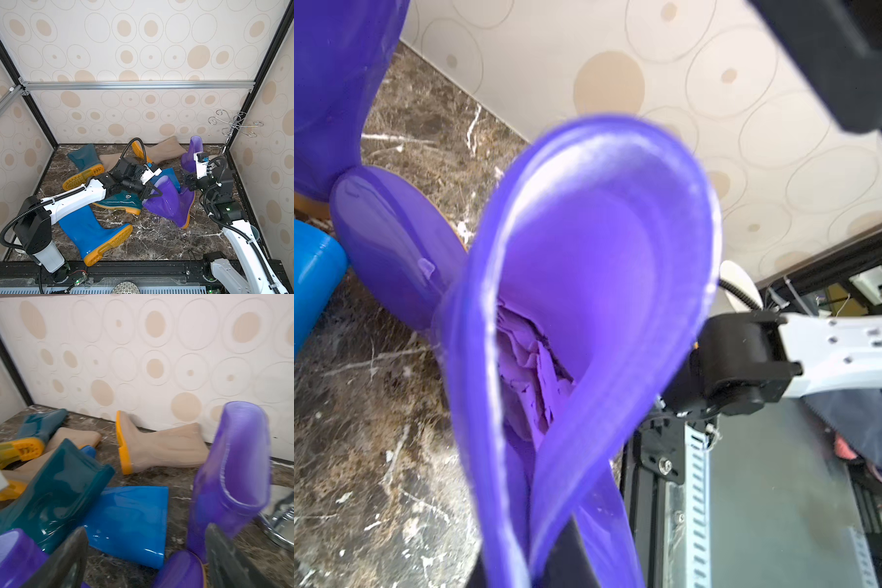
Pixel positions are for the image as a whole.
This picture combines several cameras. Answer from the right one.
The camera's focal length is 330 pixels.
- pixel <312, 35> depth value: 15 cm
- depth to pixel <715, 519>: 42 cm
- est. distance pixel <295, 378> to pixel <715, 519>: 46 cm
